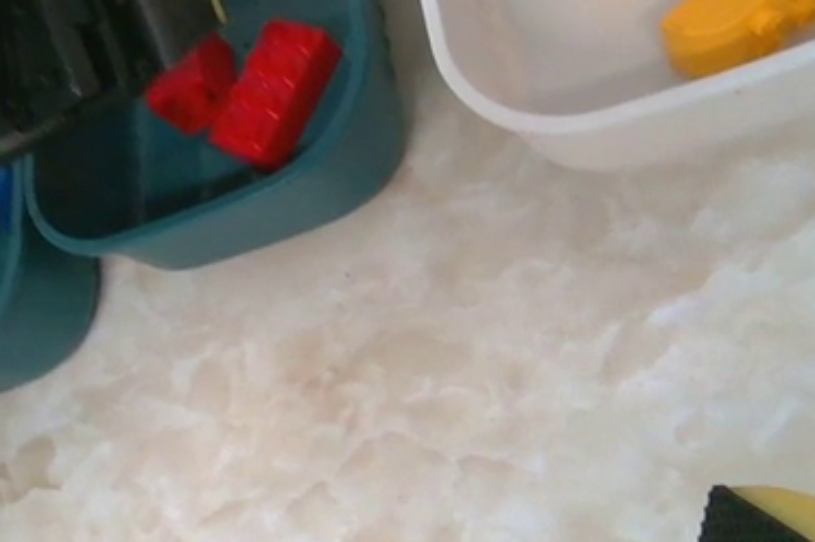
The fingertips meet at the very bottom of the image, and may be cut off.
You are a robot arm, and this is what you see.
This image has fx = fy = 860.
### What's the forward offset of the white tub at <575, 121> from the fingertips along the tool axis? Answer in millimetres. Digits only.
170

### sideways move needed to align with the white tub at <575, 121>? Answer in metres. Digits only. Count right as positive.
0.084

